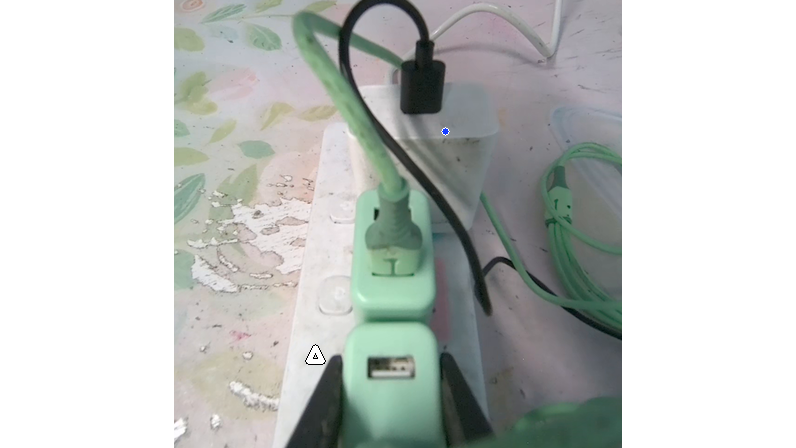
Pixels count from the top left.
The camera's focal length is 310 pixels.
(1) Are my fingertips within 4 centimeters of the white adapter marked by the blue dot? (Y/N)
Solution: N.
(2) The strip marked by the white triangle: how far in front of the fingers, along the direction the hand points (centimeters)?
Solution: 1.8
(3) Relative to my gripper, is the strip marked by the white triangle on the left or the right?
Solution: left
